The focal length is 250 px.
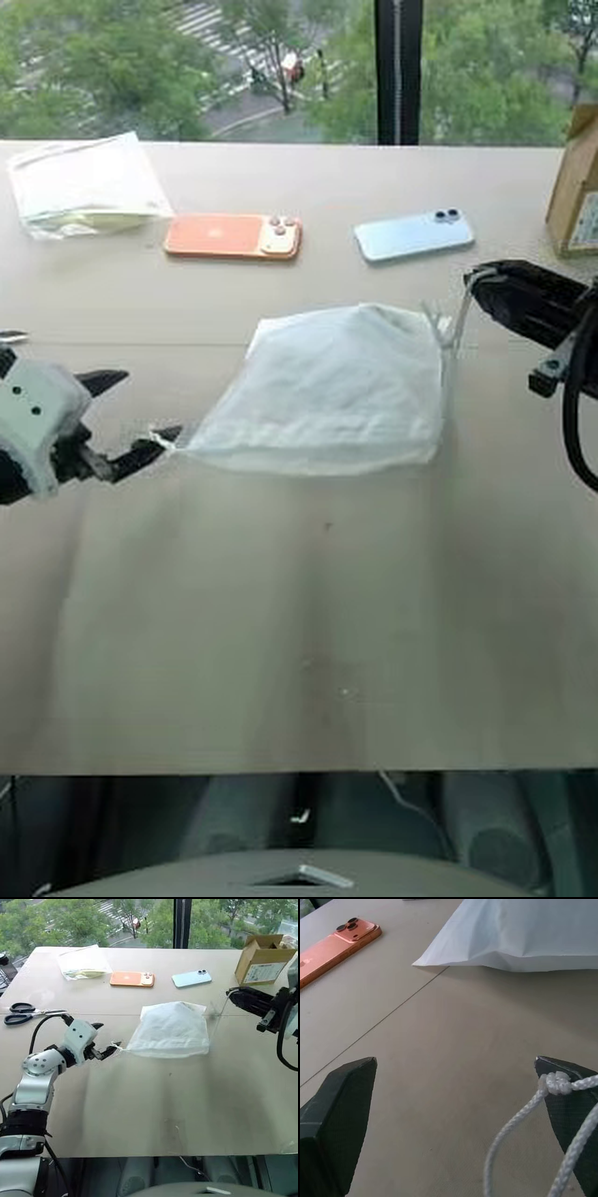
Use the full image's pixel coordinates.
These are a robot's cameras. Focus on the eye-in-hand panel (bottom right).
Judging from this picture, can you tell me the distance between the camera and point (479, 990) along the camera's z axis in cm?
18.8

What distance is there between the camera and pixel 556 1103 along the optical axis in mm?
82

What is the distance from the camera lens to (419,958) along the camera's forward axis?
0.801 feet

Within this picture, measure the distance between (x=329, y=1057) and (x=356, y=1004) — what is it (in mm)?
61

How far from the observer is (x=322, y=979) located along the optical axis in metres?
0.28

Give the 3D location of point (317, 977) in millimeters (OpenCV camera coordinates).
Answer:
(-160, -85, 286)

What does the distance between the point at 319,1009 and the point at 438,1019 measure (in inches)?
5.43

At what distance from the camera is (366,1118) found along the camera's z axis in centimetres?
8.2

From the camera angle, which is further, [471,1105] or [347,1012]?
[347,1012]

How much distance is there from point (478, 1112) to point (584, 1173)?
2.52 inches

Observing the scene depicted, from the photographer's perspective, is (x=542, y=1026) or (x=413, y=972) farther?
(x=413, y=972)

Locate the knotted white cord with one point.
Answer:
(553, 1083)

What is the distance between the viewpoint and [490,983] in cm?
18.9

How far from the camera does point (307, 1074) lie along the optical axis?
0.18 meters

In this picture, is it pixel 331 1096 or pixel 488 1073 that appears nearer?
pixel 331 1096

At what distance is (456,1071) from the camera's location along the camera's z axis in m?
0.15

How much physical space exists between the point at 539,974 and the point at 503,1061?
0.247ft

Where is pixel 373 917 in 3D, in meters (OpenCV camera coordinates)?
(-0.111, -0.192, 0.350)
